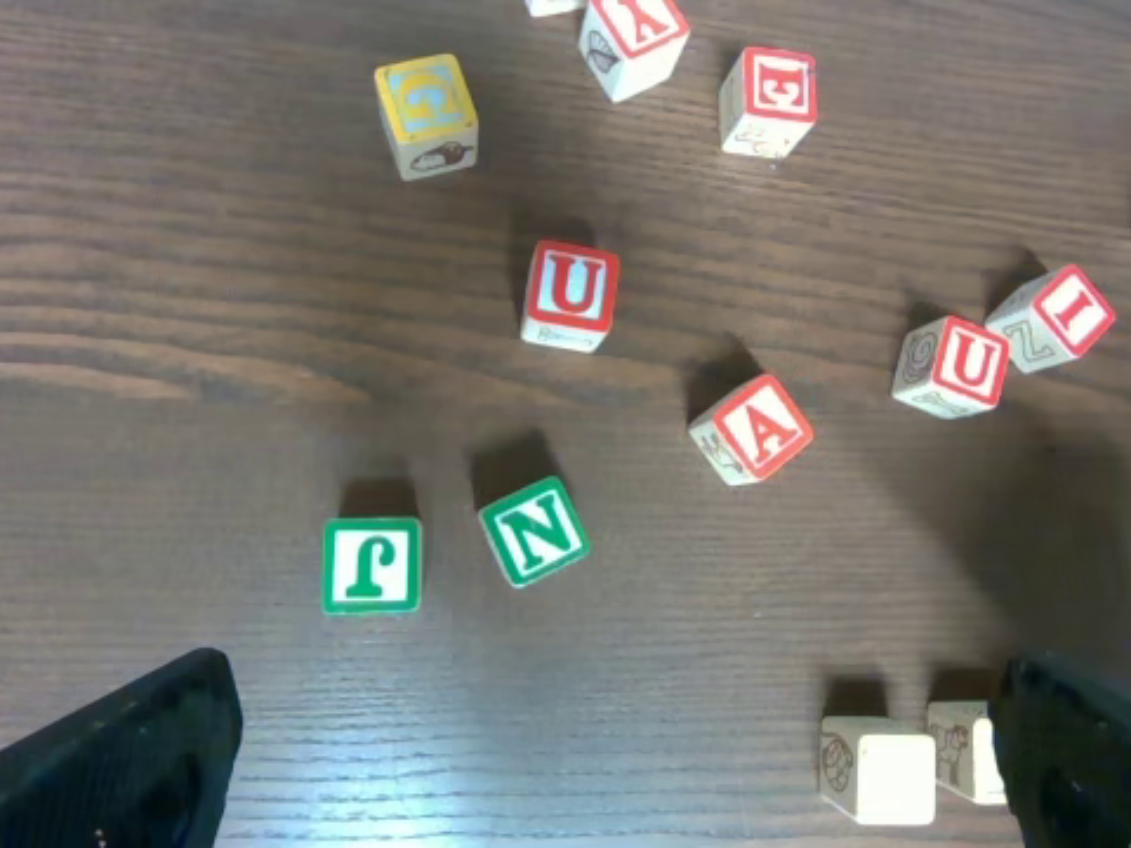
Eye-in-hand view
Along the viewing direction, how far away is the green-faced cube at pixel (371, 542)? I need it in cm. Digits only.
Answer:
24.6
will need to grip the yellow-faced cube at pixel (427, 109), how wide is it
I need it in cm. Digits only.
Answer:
3.1
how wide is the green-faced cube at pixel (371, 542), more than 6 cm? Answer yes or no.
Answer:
No.
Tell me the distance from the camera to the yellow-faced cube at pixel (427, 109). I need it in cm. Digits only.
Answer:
27.0
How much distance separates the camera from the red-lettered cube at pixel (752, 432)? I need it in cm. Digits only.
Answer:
27.8
